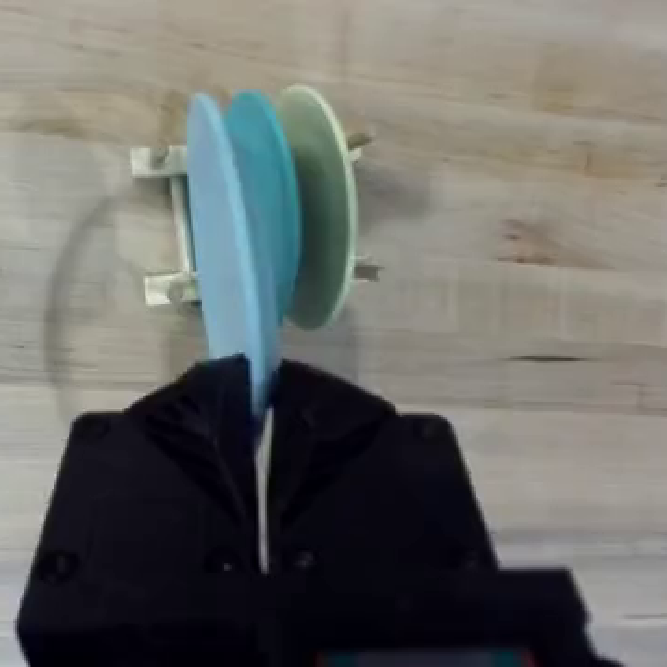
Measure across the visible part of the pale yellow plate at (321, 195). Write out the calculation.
Physical span ≈ 9.9 cm
Edges: (316, 90), (328, 321)
Apparent span = √((328 − 316)² + (321 − 90)²) = 231 px
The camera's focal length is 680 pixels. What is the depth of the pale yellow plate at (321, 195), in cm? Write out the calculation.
Depth = focal length × physical span ÷ apparent span = 680 × 9.9 ÷ 231 = 29.1 cm
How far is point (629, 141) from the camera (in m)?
0.42
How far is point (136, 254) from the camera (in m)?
0.38
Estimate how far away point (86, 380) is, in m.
0.38
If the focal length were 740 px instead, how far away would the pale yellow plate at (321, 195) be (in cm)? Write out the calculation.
Depth = focal length × physical span ÷ apparent span = 740 × 9.9 ÷ 231 = 31.7 cm
